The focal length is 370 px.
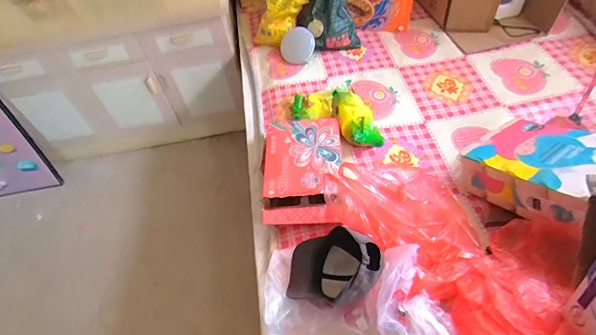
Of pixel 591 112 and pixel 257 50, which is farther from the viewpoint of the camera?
pixel 257 50

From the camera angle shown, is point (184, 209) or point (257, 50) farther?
point (184, 209)

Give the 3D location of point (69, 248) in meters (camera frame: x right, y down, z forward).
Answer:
(-1.080, 0.384, 1.740)

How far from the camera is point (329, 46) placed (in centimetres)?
154.3

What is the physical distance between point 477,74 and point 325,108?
61.6cm

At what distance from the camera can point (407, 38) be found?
1586mm

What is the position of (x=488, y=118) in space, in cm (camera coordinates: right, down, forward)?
(64.8, -16.5, 123.7)

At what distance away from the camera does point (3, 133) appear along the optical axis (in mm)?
1758

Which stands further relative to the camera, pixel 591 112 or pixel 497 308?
pixel 591 112

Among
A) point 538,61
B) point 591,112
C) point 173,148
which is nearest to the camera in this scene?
point 591,112

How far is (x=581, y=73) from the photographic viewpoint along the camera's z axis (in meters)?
1.294

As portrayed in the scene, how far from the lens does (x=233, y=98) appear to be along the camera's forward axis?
1872 millimetres

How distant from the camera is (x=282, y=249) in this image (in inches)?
40.09

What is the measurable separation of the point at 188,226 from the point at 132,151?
575 millimetres

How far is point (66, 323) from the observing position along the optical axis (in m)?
1.548

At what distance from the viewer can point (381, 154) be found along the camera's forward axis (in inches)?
47.74

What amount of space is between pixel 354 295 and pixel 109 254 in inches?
53.65

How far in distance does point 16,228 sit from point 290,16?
168.4cm

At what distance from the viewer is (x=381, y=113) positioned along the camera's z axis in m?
1.312

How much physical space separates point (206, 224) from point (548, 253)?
1410mm

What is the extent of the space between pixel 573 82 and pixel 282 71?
1.069 metres

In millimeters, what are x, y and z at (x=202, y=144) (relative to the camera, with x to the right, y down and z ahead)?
(-521, -127, 1999)

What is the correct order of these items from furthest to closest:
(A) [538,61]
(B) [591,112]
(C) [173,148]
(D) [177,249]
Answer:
(C) [173,148] → (D) [177,249] → (A) [538,61] → (B) [591,112]
